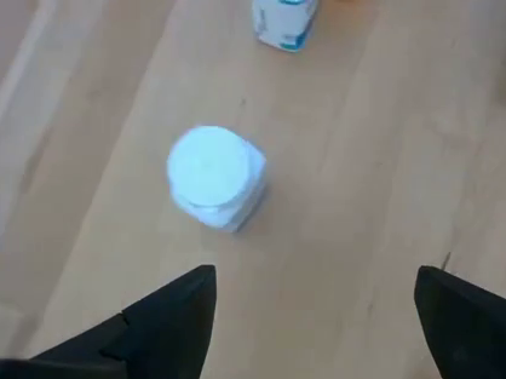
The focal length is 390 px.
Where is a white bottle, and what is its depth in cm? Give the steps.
Location: (282, 30)
Edges: (254, 26), (311, 26)
Size in the image = 311 − 254 = 57 px
Actual size ≈ 3.8 cm
Depth = focal length × actual size ÷ size in the image = 390 × 3.8 ÷ 57 = 26.0 cm
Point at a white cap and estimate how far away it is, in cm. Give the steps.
Location: (210, 155)
Edges: (167, 166), (248, 166)
Size in the image = 248 − 167 = 81 px
Actual size ≈ 3.8 cm
Depth = focal length × actual size ÷ size in the image = 390 × 3.8 ÷ 81 = 18.3 cm
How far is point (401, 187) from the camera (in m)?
0.27
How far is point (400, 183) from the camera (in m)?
0.27
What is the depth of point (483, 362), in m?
0.07
